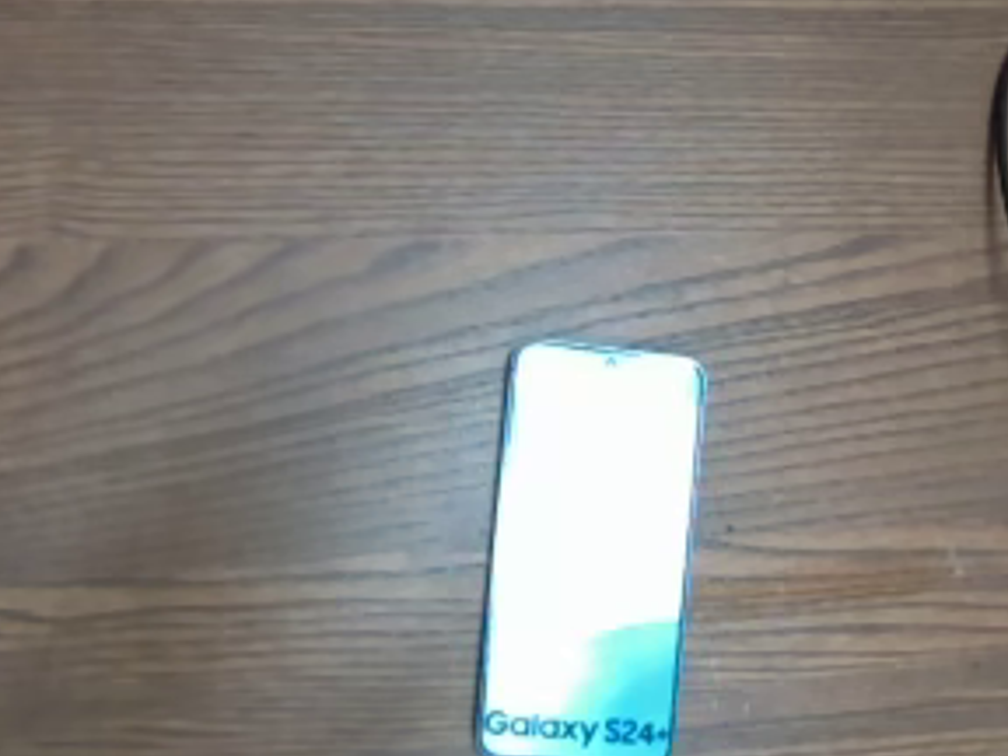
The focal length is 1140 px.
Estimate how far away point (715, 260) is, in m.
0.454
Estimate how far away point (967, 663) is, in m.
0.468
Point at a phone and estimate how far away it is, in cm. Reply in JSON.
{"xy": [603, 404], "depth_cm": 43.5}
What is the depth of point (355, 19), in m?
0.431
